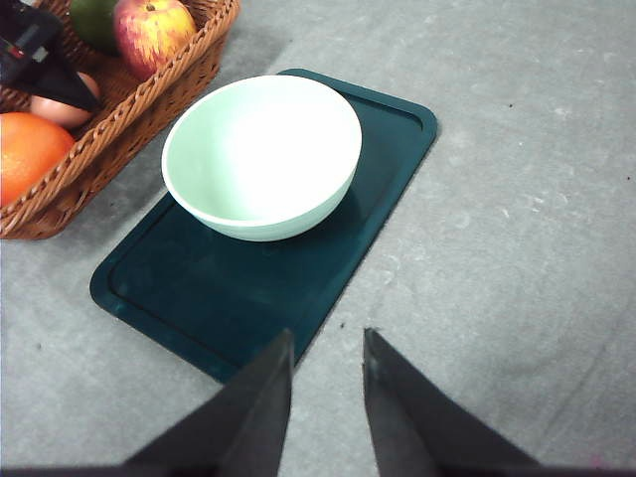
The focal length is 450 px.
the bowl distance from lens (centimetres) = 35.3
distance from camera to the egg (centimetres) = 37.8
estimated width of the bowl (centimetres) = 13.0
